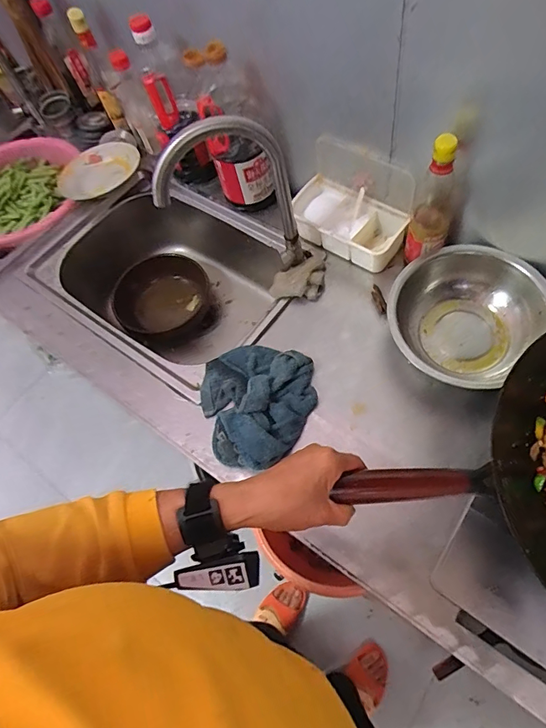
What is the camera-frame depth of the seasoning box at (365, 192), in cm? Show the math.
Edge pixels: (293, 199), (403, 242)
Real size across the view ~ 22.3 cm
Apparent size = sqrt((403 - 293)**2 + (242 - 199)**2) = 118 px
Focal length ~ 440 px
Distance = focal length * real size / apparent size = 440 * 22.3 / 118 = 83.2 cm
